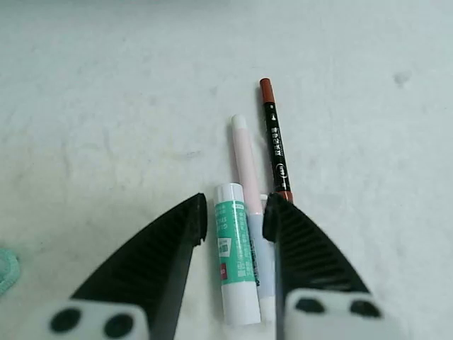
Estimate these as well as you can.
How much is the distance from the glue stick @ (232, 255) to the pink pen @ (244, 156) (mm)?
85 millimeters
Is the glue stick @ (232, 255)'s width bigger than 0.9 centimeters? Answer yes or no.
yes
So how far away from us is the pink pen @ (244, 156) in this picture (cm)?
26.5 centimeters
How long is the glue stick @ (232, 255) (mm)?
96 millimeters
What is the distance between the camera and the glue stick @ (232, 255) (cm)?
21.5 centimeters
